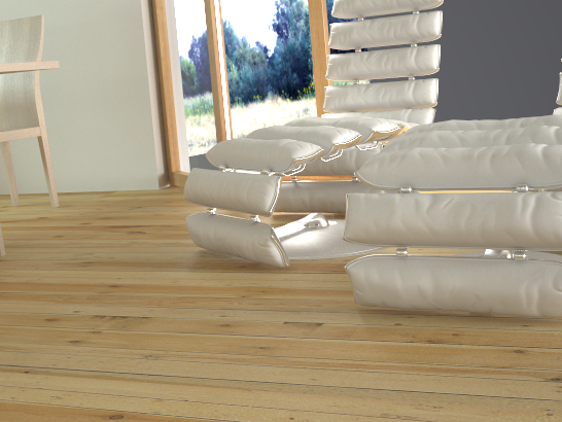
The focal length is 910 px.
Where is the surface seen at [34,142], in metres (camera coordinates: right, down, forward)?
(-1.49, -0.41, 5.41)

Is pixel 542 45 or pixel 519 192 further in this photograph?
pixel 542 45

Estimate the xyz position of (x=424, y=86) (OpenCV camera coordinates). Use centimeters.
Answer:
(64, -55, 409)

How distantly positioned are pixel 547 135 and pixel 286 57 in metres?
26.0

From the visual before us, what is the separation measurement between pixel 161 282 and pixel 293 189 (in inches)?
43.9

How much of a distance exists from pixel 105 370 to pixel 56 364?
141mm

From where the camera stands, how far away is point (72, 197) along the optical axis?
514cm

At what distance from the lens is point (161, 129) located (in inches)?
205

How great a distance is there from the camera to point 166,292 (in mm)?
2710

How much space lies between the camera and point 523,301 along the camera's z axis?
6.96 feet

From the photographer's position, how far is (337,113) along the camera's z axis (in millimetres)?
4277

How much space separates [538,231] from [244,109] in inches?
962

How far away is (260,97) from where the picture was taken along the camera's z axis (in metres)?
26.9

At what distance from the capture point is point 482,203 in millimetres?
2142

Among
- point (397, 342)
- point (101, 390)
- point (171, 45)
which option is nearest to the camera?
point (101, 390)

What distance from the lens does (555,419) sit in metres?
1.62

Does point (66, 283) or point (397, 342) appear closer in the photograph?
point (397, 342)

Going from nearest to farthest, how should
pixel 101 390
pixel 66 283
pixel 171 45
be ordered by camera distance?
1. pixel 101 390
2. pixel 66 283
3. pixel 171 45

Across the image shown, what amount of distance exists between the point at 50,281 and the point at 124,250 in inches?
18.7

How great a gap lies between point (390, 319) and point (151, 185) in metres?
3.10

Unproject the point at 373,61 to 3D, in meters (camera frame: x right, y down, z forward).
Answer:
(0.43, -0.69, 4.24)

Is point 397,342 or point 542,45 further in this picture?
point 542,45

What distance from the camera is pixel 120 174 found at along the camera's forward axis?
523 cm
